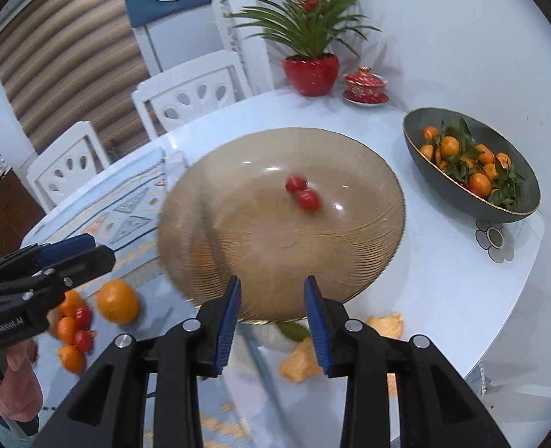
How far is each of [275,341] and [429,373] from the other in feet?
0.599

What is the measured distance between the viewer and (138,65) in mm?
1173

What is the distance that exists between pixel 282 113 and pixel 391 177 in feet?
1.269

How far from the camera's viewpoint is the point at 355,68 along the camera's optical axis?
1.726 feet

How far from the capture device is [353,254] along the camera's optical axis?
23.5 cm

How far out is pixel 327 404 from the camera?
6.28 inches

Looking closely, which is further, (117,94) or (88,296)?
(117,94)

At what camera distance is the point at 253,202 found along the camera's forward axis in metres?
0.322

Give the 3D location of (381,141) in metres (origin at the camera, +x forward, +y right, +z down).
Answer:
(0.392, 0.205, -0.159)

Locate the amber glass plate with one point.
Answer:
[255,262]

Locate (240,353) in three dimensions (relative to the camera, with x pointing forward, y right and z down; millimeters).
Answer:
(192, -33, 123)

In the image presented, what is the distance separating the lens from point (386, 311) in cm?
20.7

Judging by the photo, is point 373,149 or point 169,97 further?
point 169,97

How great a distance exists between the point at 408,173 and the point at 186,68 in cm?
69.0

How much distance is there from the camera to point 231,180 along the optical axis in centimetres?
32.2

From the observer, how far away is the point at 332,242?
26.2 centimetres

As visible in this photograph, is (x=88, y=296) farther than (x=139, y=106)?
No

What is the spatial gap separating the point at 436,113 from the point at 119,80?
191.1cm
